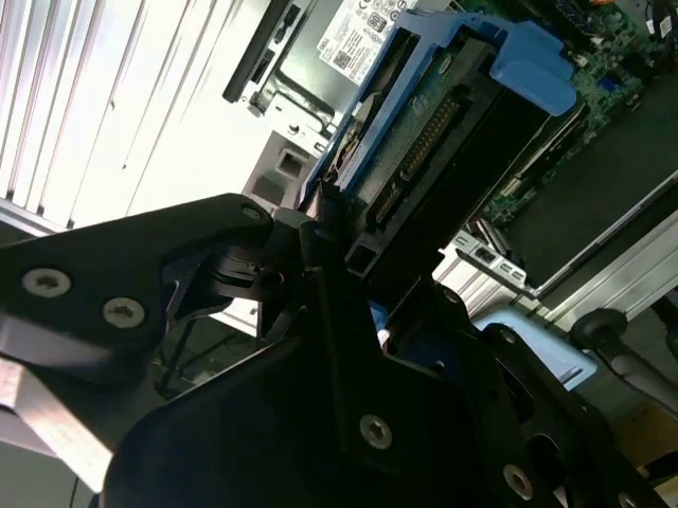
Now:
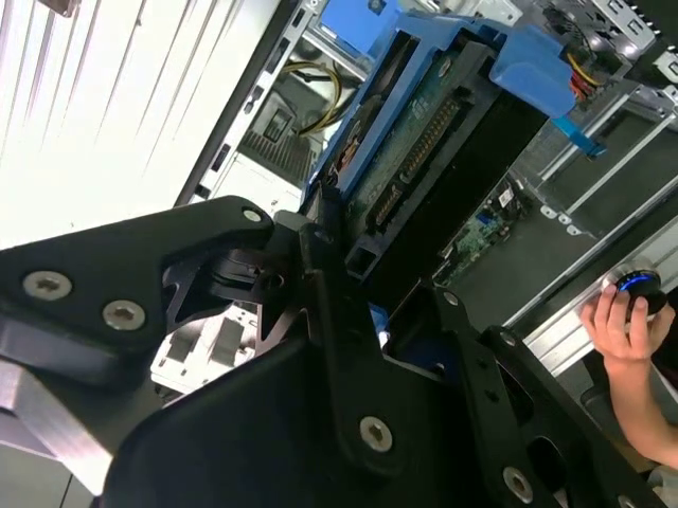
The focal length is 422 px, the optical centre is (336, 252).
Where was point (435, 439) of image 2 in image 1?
on the gripper
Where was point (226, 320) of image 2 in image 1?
hidden
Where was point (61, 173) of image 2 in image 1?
[105, 31]
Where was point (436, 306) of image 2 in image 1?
on the gripper
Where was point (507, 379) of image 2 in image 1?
on the gripper
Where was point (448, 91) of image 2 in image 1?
on the gripper
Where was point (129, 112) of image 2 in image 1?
out of view
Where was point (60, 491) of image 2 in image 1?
hidden
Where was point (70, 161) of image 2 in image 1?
[116, 14]
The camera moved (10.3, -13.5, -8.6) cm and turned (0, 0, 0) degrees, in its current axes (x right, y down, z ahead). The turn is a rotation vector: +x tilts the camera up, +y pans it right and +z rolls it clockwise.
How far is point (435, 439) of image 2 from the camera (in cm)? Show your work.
Match in image 1: it moves with the camera, so can't triangulate
Depth ≈ 7.5 cm
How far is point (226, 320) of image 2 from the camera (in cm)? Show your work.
Match in image 1: hidden, so can't triangulate
Depth ≈ 56.3 cm
